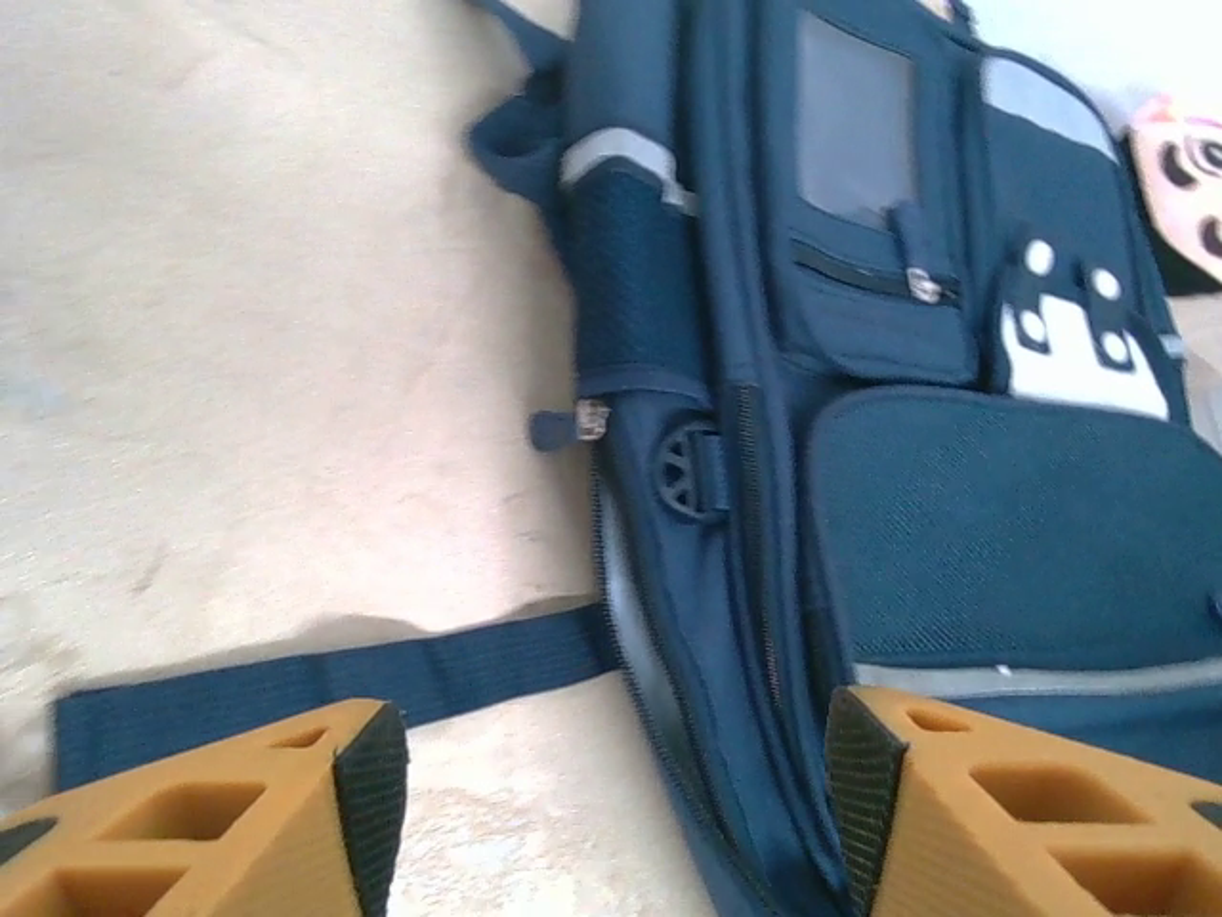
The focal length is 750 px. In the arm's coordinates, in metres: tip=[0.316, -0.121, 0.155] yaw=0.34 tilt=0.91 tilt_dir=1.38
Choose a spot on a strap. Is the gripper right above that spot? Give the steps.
Strap: pixel (325, 679)
Spot straight below the gripper: (343, 704)
Gap right in the image ≈ -0.006 m
Gap up in the image ≈ 0.006 m
Image right, in the arm's axes = (cos(yaw), sin(yaw)) = (cos(0.34), sin(0.34)) = (0.943, 0.333)
Image up, in the arm's axes = (-sin(yaw), cos(yaw)) = (-0.333, 0.943)
Move = gap right × image right + gap up × image up = -0.006 × (0.943, 0.333) + 0.006 × (-0.333, 0.943) = (-0.008, 0.004) m
Goal = tip + move = (0.316, -0.121) + (-0.008, 0.004) = (0.308, -0.117) m
Distance to move = √((-0.008)² + 0.004²) = 0.009 m
Lined up (within 0.02 m)? 0.009 < 0.02, so yes
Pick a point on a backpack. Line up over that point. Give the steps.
Backpack: pixel (917, 516)
Spot straight below the gripper: (343, 704)
Gap right in the image ≈ 0.163 m
Gap up in the image ≈ 0.059 m
Image right, in the arm's axes = (cos(yaw), sin(yaw)) = (cos(0.34), sin(0.34)) = (0.943, 0.333)
Image up, in the arm's axes = (-sin(yaw), cos(yaw)) = (-0.333, 0.943)
Move = gap right × image right + gap up × image up = 0.163 × (0.943, 0.333) + 0.059 × (-0.333, 0.943) = (0.134, 0.110) m
Goal = tip + move = (0.316, -0.121) + (0.134, 0.110) = (0.450, -0.011) m
Distance to move = √(0.134² + 0.110²) = 0.173 m
Lined up before moving (within 0.02 m)? 0.173 ≥ 0.02, so no
